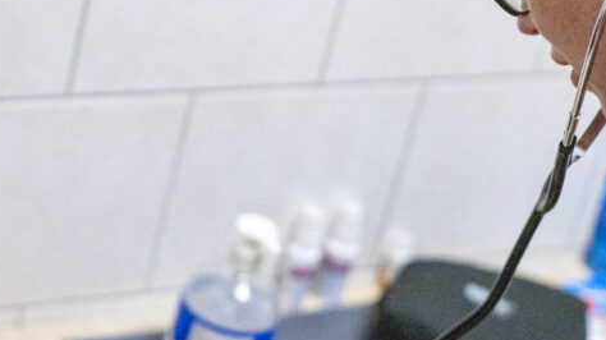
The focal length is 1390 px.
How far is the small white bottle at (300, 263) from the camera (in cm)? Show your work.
Edge pixels: (311, 199), (290, 313)
True span ≈ 14.4 cm
Span in the image = √((311 − 290)² + (313 − 199)²) = 116 px
Depth = focal length × true span ÷ span in the image = 1390 × 14.4 ÷ 116 = 172.6 cm
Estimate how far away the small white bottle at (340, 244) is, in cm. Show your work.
Edge pixels: (352, 195), (331, 305)
True span ≈ 14.2 cm
Span in the image = √((352 − 331)² + (305 − 195)²) = 112 px
Depth = focal length × true span ÷ span in the image = 1390 × 14.2 ÷ 112 = 176.2 cm
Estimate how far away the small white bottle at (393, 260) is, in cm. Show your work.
Edge pixels: (405, 228), (380, 291)
True span ≈ 9.0 cm
Span in the image = √((405 − 380)² + (291 − 228)²) = 68 px
Depth = focal length × true span ÷ span in the image = 1390 × 9.0 ÷ 68 = 184.0 cm
